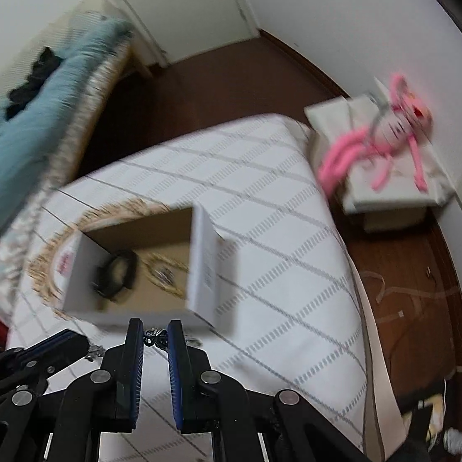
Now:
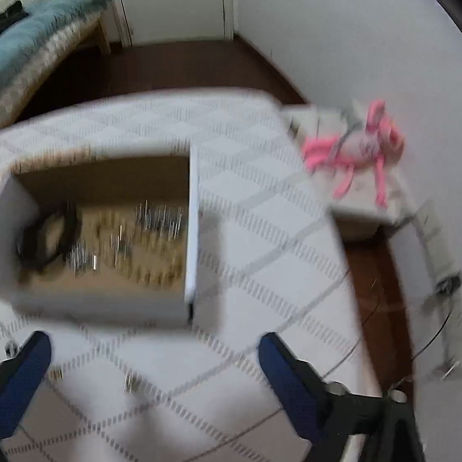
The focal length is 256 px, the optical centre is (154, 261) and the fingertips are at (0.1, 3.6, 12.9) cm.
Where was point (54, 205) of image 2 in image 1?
[116, 251]
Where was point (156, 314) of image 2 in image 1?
[185, 323]
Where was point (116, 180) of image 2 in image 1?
[154, 229]
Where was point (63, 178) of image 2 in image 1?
[118, 232]
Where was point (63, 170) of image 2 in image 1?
[117, 226]
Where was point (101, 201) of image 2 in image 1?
[149, 245]
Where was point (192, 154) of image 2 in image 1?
[195, 210]
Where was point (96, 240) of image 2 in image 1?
[149, 273]
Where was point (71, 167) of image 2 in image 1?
[122, 224]
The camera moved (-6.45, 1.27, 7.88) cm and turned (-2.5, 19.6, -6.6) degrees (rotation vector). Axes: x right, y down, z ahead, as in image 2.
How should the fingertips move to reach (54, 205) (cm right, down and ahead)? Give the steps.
Same point in image 1: (116, 251)
Lens distortion: too large to triangulate
Depth ~ 25.6 cm
Right of the camera ~ -10.8 cm
Down from the camera ~ -6.0 cm
Offset = (right, down, depth) - fingertips = (-10.8, -6.0, 25.6) - (0.1, 3.6, 12.9) = (-10.9, -9.6, 12.7) cm
Between the fingers? no
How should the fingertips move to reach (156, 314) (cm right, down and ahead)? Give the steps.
Same point in image 1: (185, 323)
Lens distortion: small
Without the rotation = (185, 323) rotated by (2.5, -19.6, 6.6) degrees = (90, 310)
Disparity in x = 90 - 156 = -66 px
Pixels from centre = 90 - 154 = -64 px
Depth = (focal length * move right - pixels from centre * move ahead) / disparity = (256 * (-6.45) - (-64) * 7.88) / (-66) = (-1651.2 - (-504.32)) / (-66) = -1146.88 / (-66) = 17.4 cm
Right of the camera = (x - centre x) * depth / focal length = (156 - 154) * 17.4 / 256 = 0.1 cm
Down from the camera = (y - centre y) * depth / focal length = (314 - 261) * 17.4 / 256 = 3.6 cm
Offset = (right, down, depth) - fingertips = (0.1, 3.6, 17.4) - (0.1, 3.6, 12.9) = (0.0, 0.0, 4.5) cm
Between the fingers? no
